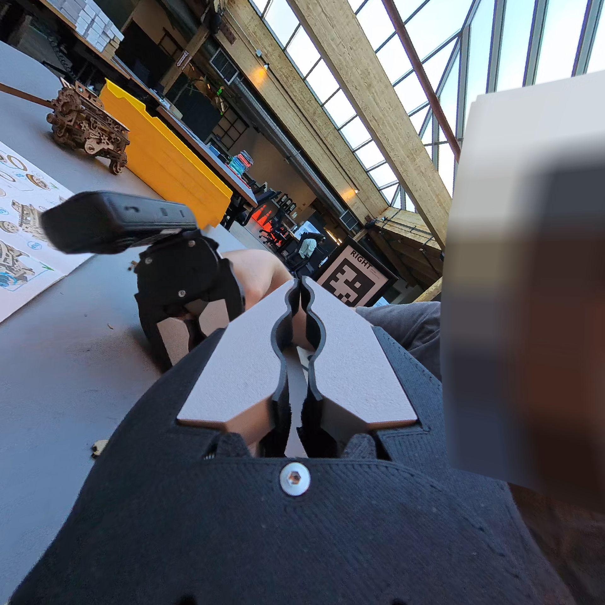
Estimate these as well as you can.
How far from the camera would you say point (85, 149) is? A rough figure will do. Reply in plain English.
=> About 38 cm.
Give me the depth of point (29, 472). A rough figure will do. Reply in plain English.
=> Somewhere near 12 cm.
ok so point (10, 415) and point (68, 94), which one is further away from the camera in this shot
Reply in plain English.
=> I'd go with point (68, 94).
